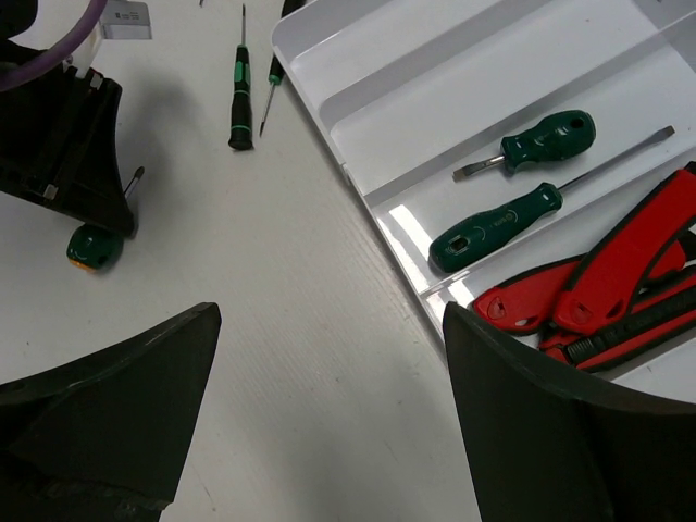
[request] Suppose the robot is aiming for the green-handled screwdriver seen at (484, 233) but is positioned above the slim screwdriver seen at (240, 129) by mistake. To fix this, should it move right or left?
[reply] Right.
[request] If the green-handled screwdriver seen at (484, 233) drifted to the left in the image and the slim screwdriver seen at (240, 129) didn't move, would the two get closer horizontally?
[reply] Yes.
